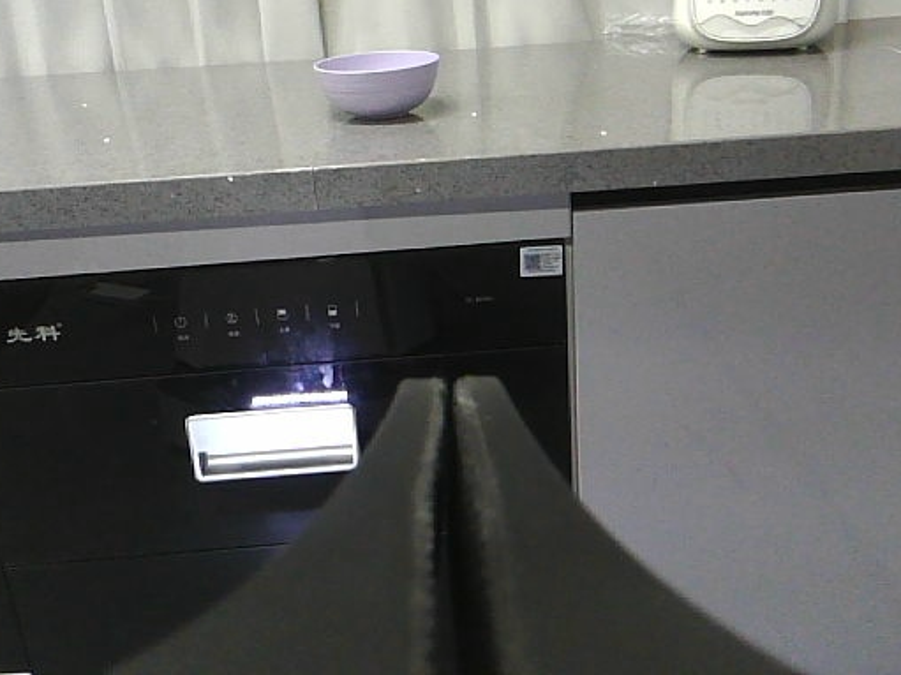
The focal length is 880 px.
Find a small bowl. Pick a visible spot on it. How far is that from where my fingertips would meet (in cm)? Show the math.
Where the fingertips would meet: pixel (450, 444), depth ≈ 12.0 cm
Small bowl: pixel (376, 85), depth ≈ 86.8 cm
Forward = object depth - fingertip depth = 86.8 - 12.0 = 74.8 cm
Right of the fingertips ≈ -7.3 cm
Down from the fingertips ≈ -16.9 cm
Distance = √(forward² + right² + down²) = √(74.8² + (-7.3)² + (-16.9)²) = 77.0 cm
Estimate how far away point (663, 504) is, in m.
0.909
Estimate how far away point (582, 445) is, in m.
0.881
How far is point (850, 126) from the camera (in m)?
0.773
